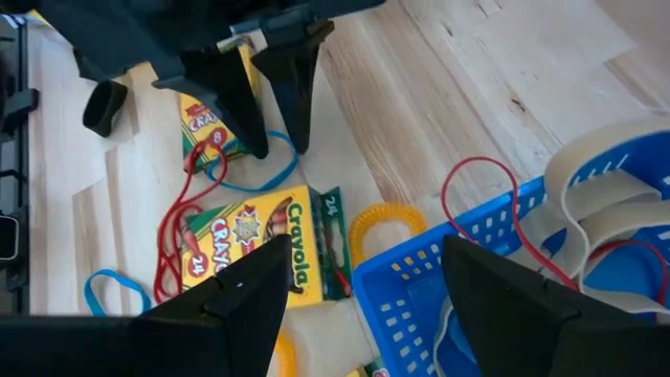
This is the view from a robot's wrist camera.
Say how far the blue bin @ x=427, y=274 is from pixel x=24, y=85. 52.1 cm
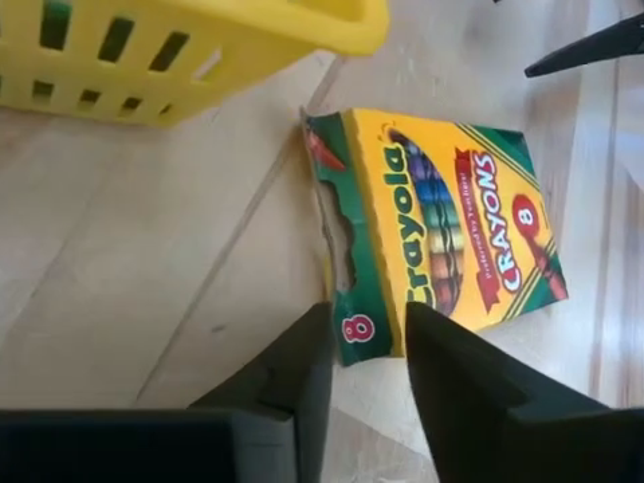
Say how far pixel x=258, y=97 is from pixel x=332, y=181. 3.4 cm
